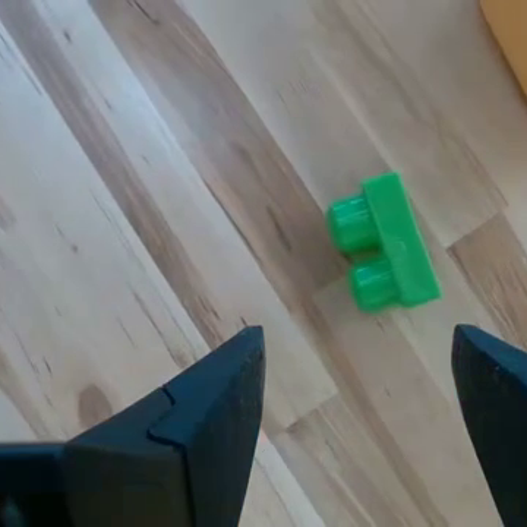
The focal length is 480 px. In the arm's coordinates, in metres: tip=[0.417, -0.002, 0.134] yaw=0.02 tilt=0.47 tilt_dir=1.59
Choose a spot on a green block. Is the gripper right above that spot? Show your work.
Green block: at (382, 264)
Going straight down, the gripper lands at: (337, 330)
Error right in the picture ≈ 0.021 m
Error up in the picture ≈ 0.032 m
Picture right, in the arm's axes = (cos(yaw), sin(yaw)) = (cos(0.02), sin(0.02)) = (1.000, 0.020)
Picture up, in the arm's axes = (-sin(yaw), cos(yaw)) = (-0.020, 1.000)
Move = error right × picture right + error up × picture up = 0.021 × (1.000, 0.020) + 0.032 × (-0.020, 1.000) = (0.020, 0.032) m
Target = tip + move = (0.417, -0.002) + (0.020, 0.032) = (0.437, 0.030) m
Distance to move = √(0.020² + 0.032²) = 0.038 m
Lined up (within 0.02 m)? 0.038 ≥ 0.02, so no
